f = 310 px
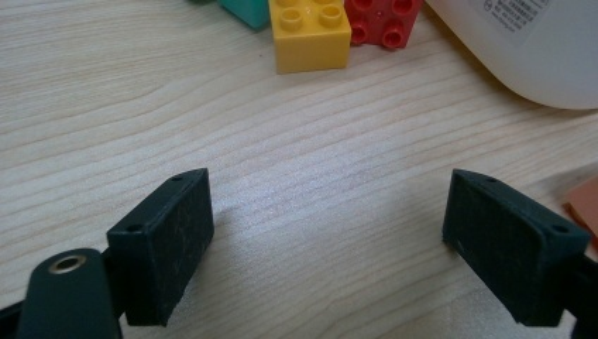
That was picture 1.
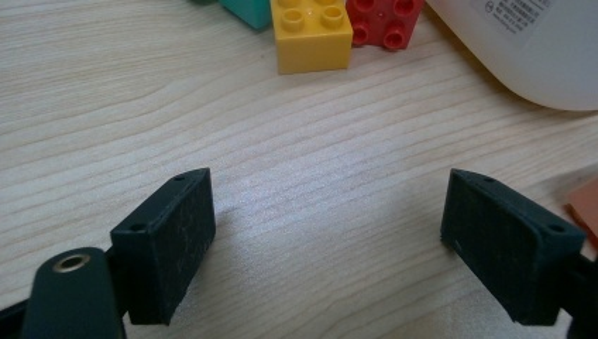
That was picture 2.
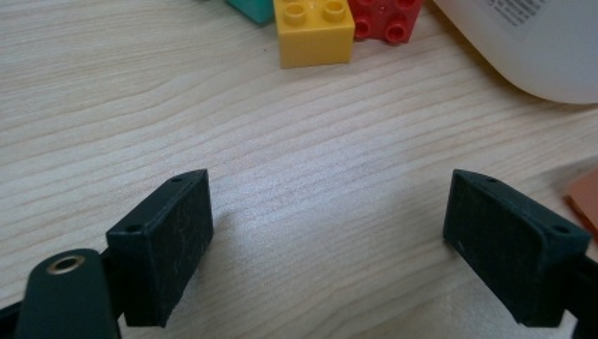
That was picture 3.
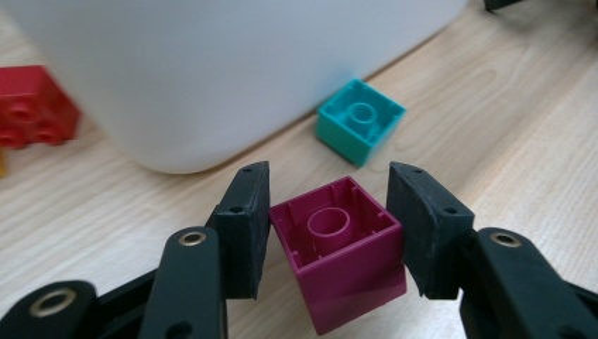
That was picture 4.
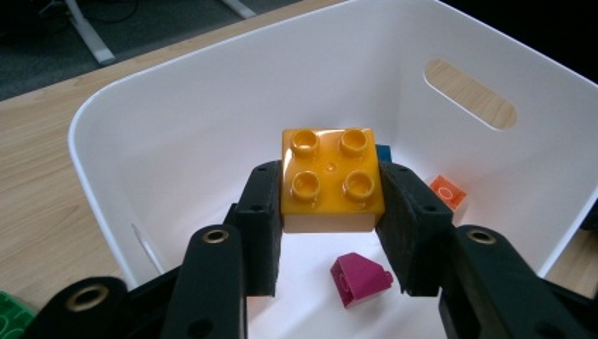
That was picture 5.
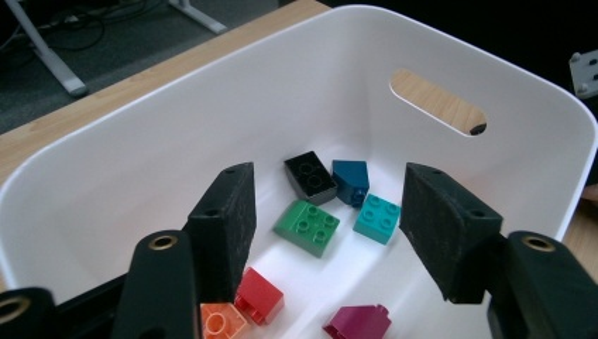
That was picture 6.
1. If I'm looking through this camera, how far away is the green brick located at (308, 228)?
25 cm from the camera.
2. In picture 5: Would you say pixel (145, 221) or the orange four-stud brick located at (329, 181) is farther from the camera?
The more distant is pixel (145, 221).
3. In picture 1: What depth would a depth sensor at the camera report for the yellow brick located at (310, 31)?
It's roughly 12 cm from the lens.
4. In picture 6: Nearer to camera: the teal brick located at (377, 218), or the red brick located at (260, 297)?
The red brick is in front.
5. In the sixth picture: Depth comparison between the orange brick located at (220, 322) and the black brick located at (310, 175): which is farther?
The black brick is deeper.
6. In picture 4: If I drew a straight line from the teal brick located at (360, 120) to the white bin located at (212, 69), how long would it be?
It comes to 8 cm.
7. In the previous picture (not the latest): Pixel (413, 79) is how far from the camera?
It's about 28 cm away.
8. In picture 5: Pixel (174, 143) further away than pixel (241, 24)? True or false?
false
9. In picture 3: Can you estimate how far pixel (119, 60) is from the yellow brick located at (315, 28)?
Looks like 9 cm.
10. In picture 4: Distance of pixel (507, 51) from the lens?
It's roughly 22 cm from the lens.
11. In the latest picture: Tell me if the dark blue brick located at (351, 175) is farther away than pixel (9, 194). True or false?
true
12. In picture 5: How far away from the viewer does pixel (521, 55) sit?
About 21 cm from the camera.
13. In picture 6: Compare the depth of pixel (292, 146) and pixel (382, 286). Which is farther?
Pixel (292, 146) is further away.
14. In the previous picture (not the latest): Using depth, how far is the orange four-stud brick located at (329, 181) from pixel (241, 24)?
44 cm or so.
